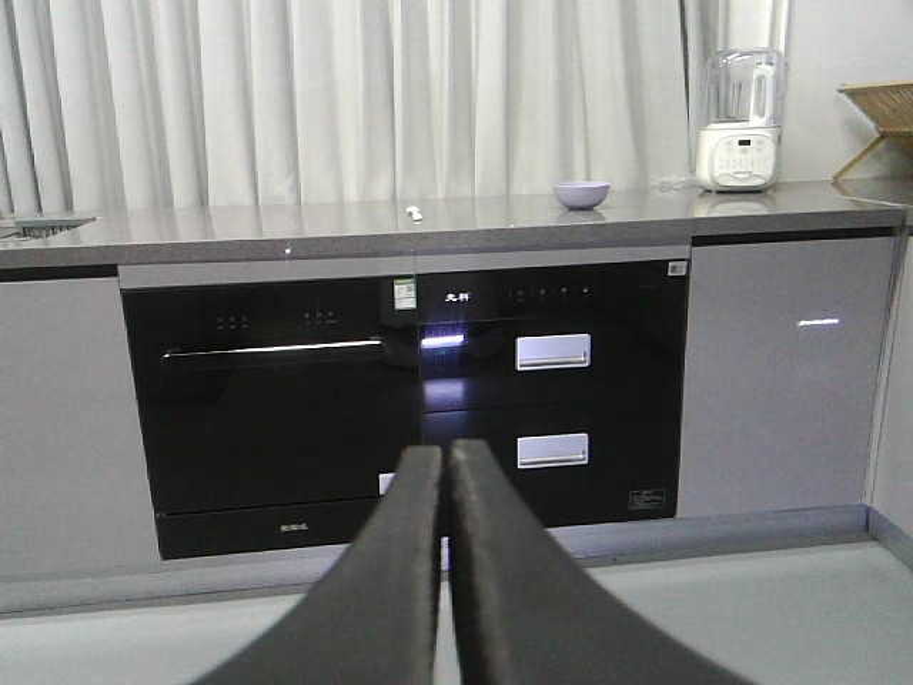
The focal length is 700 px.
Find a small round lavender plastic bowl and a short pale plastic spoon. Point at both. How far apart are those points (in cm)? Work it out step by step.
Small round lavender plastic bowl: pixel (581, 194), depth ~ 161.1 cm
Short pale plastic spoon: pixel (414, 213), depth ~ 164.8 cm
Gap in the image plane ~ 38.4 cm
Depth gap = 164.8 - 161.1 = 3.7 cm
Distance = sqrt(gap in the image plane**2 + depth gap**2) = sqrt(38.4**2 + 3.7**2) = 38.6 cm
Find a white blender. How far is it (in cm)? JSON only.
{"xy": [739, 122], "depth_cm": 183.8}
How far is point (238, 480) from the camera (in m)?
1.52
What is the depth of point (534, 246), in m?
1.46
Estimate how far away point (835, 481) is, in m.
1.69
